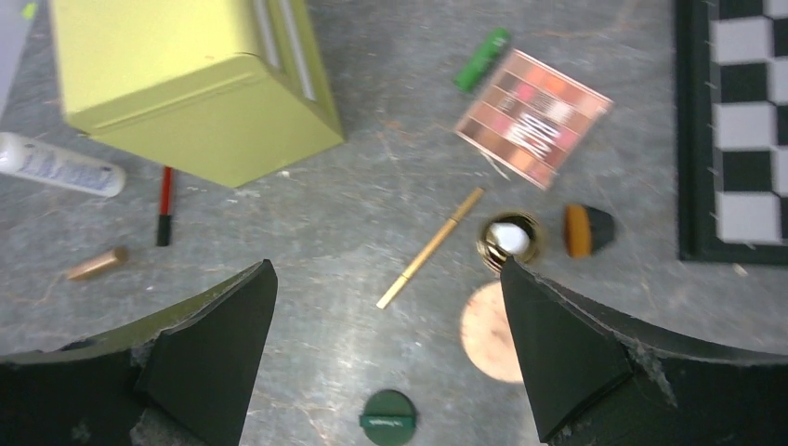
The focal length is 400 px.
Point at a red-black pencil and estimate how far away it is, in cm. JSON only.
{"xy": [165, 216], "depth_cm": 48.3}
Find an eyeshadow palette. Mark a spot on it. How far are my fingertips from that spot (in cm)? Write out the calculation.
Where the fingertips would meet: pixel (387, 269), depth ≈ 15.0 cm
Eyeshadow palette: pixel (534, 111), depth ≈ 38.1 cm
Forward = object depth − fingertip depth = 38.1 − 15.0 = 23.1 cm
Right of the fingertips ≈ 13.7 cm
Down from the fingertips ≈ -12.4 cm
Total distance = √(forward² + right² + down²) = √(23.1² + 13.7² + (-12.4)²) = 29.6 cm
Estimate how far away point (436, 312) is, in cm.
38.6
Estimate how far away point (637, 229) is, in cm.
34.9
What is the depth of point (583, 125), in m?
0.37
